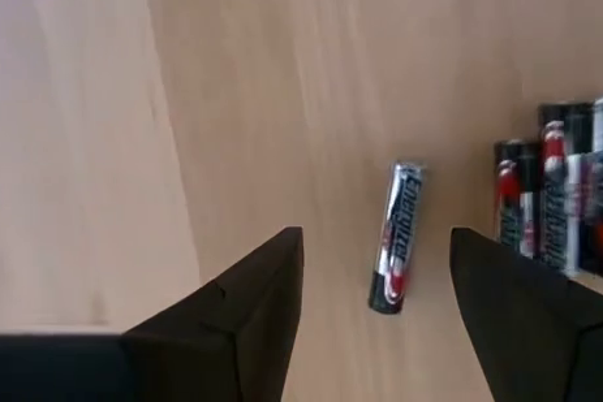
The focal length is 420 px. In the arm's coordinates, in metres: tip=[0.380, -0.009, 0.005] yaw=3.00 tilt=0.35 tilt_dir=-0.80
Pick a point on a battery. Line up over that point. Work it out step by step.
Battery: at (387, 293)
Where the gripper would land: (392, 238)
Gap right in the picture ≈ -0.001 m
Gap up in the picture ≈ -0.015 m
Picture right, in the arm's axes = (cos(yaw), sin(yaw)) = (cos(3.00), sin(3.00)) = (-0.990, 0.141)
Picture up, in the arm's axes = (-sin(yaw), cos(yaw)) = (-0.141, -0.990)
Move = gap right × picture right + gap up × picture up = -0.001 × (-0.990, 0.141) + (-0.015) × (-0.141, -0.990) = (0.003, 0.015) m
Goal = tip + move = (0.380, -0.009) + (0.003, 0.015) = (0.383, 0.006) m
Distance to move = √(0.003² + 0.015²) = 0.015 m
Lined up to begin with (within 0.02 m)? 0.015 < 0.02, so yes
